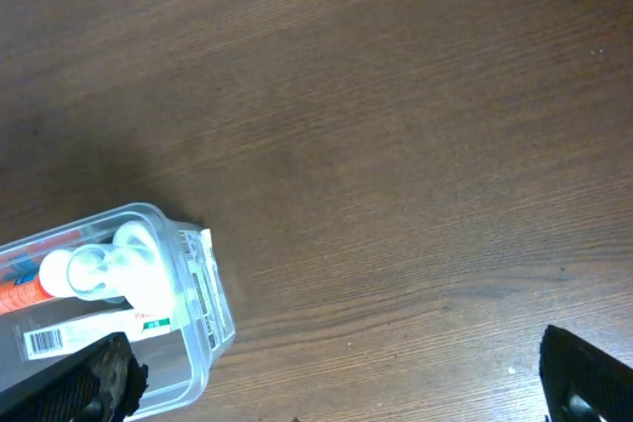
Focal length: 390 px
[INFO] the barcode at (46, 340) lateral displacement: left by 216 mm
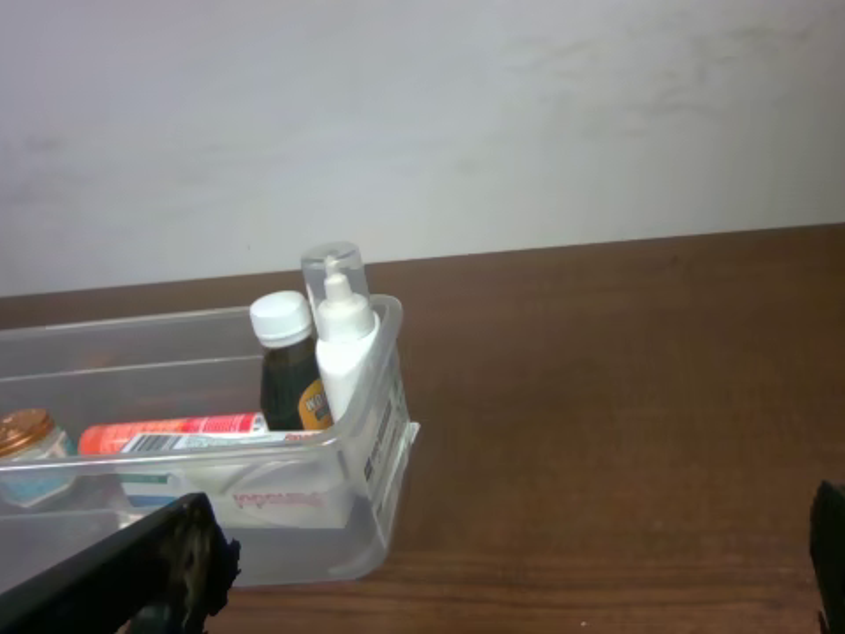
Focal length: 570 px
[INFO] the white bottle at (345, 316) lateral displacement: left by 77 mm
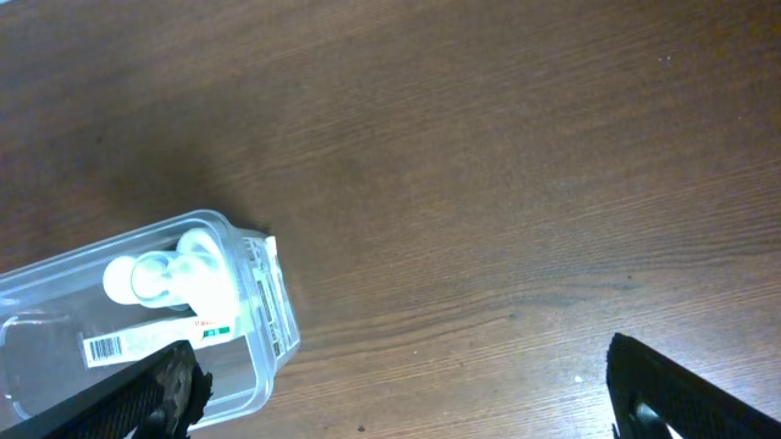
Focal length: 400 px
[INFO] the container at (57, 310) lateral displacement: left by 313 mm
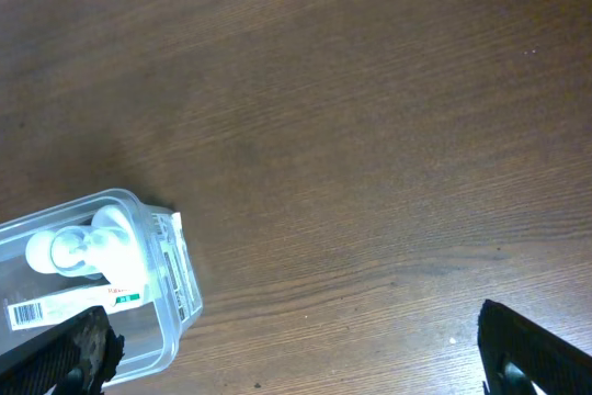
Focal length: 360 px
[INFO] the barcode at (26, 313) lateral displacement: left by 220 mm
